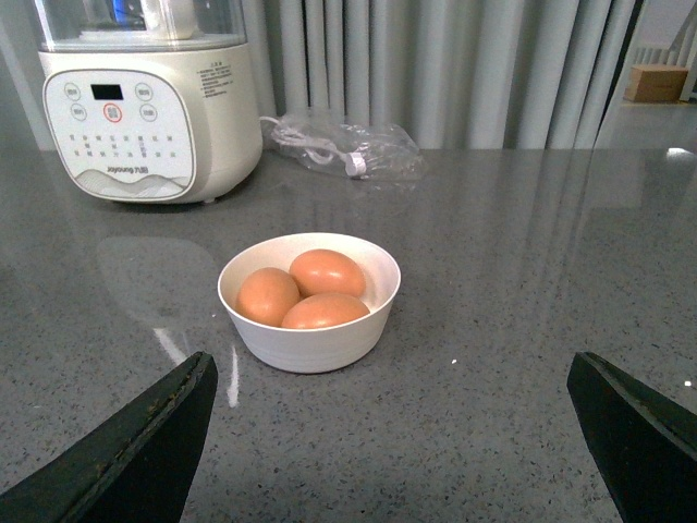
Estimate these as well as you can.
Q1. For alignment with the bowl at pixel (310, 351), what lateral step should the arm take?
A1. Best guess: 3.1 cm to the left.

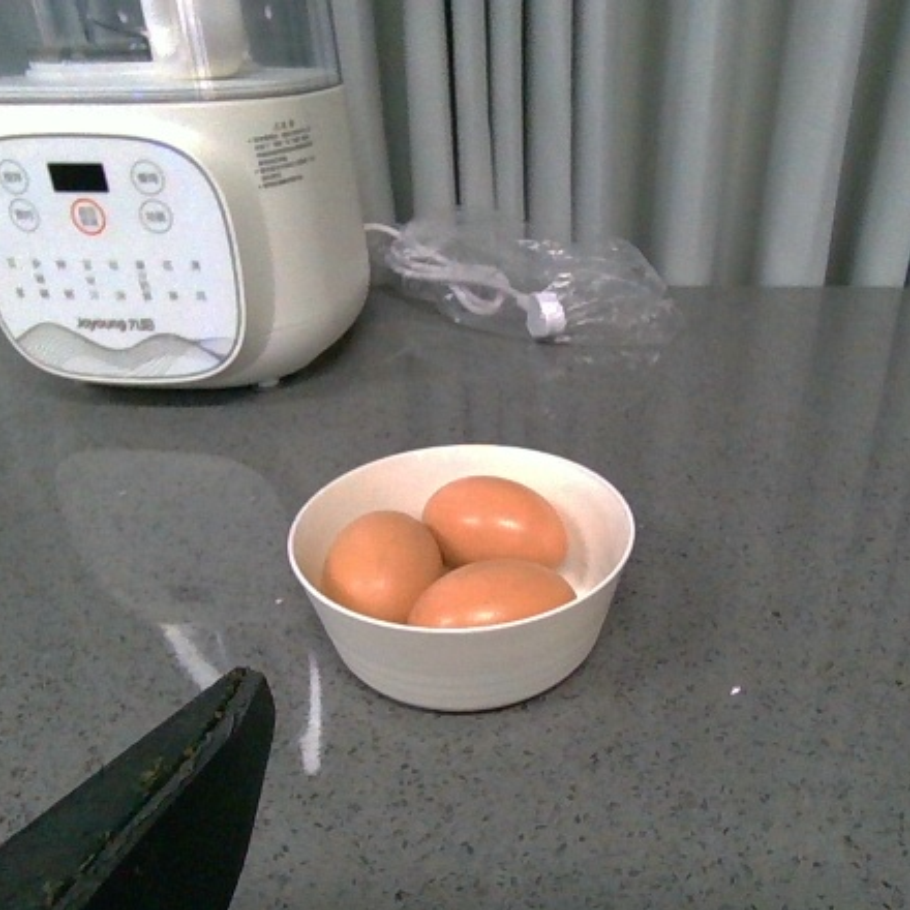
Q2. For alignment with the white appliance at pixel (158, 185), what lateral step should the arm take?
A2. Best guess: 19.7 cm to the left.

